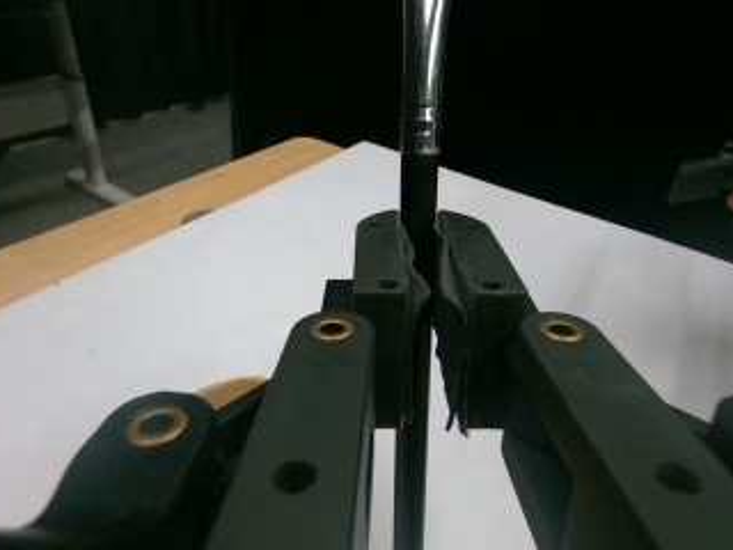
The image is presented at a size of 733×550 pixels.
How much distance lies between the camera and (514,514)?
0.24 meters

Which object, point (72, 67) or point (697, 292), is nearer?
point (697, 292)

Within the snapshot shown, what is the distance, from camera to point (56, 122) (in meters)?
1.52

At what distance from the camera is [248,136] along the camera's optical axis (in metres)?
1.26

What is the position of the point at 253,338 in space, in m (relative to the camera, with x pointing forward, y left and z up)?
(0.330, 0.074, -0.041)

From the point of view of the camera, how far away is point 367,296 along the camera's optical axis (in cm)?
8.0

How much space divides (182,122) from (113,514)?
2.41m

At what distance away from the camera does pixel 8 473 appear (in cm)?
23.9

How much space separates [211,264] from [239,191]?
15.6cm

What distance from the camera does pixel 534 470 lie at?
7.4cm

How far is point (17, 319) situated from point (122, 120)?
2034 millimetres

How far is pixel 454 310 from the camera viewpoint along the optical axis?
86 mm

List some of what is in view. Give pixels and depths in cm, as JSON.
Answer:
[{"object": "silver ferrule", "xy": [422, 69], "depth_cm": 10.1}]

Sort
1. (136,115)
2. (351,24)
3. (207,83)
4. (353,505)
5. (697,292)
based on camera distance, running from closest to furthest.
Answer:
1. (353,505)
2. (697,292)
3. (351,24)
4. (136,115)
5. (207,83)

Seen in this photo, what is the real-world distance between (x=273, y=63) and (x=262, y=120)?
0.14 meters

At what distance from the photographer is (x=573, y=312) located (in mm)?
383

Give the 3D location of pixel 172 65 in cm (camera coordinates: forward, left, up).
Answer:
(212.2, 81.5, 88.5)

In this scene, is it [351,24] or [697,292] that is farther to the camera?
[351,24]
